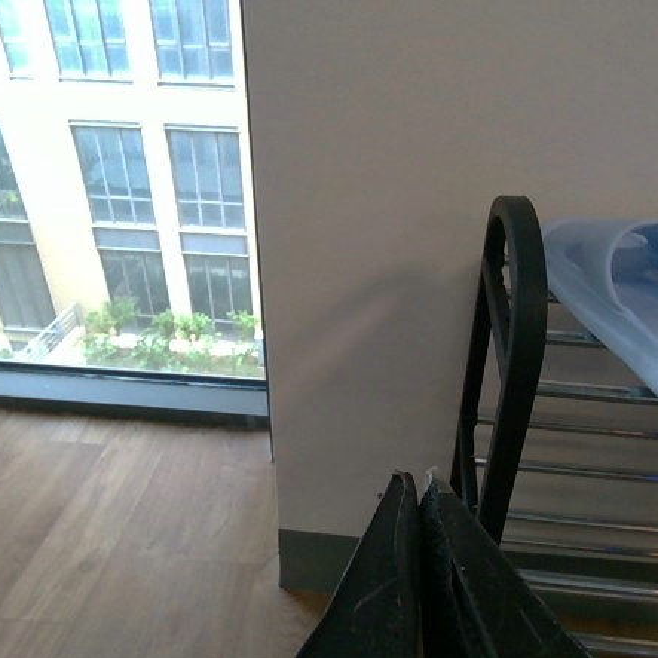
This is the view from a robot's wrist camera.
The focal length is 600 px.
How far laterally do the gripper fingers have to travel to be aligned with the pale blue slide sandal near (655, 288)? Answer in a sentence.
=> Measured left/right from the fingertips, the pale blue slide sandal near (655, 288) sits 17.8 centimeters right.
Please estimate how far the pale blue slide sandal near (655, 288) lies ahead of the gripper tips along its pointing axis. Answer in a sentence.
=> Ignoring sideways offset, the pale blue slide sandal near (655, 288) is ahead of the fingertips along the approach axis by 26.9 centimeters.
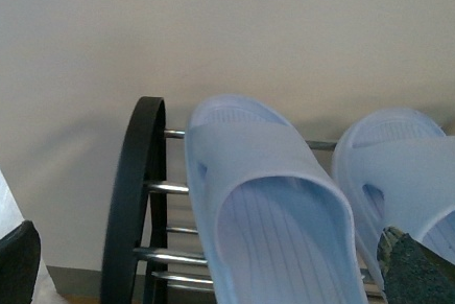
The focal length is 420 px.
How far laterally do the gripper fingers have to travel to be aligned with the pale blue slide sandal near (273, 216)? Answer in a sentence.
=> Measured left/right from the fingertips, the pale blue slide sandal near (273, 216) sits 6.4 centimeters right.
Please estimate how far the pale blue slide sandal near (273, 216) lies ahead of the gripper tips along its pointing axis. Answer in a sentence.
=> Ignoring sideways offset, the pale blue slide sandal near (273, 216) is ahead of the fingertips along the approach axis by 14.6 centimeters.
